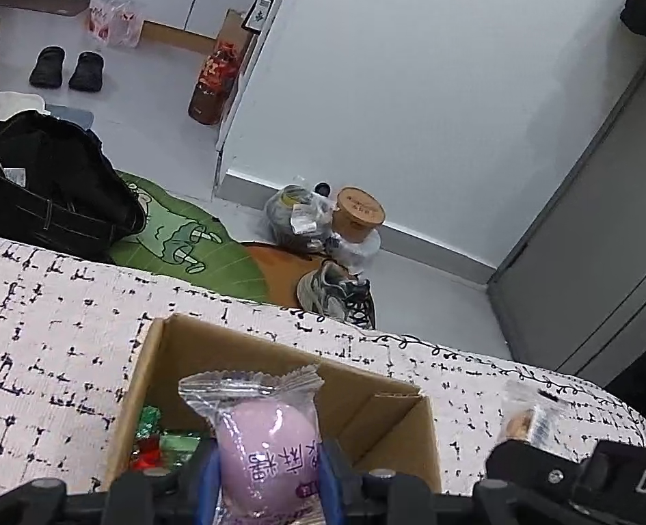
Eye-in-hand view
- Tell me the distance from the camera to the purple snack at (266,454). Answer in a sentence.
- In this image, the depth of the purple snack at (266,454) is roughly 13.3 cm.
- camera to the open cardboard box at (402,420) distance pls
Answer in a sentence.
- The camera's distance to the open cardboard box at (402,420) comes out to 28.8 cm.
- the depth at point (46,393)? Answer in a sentence.
- The range from the camera to point (46,393) is 27.7 cm.
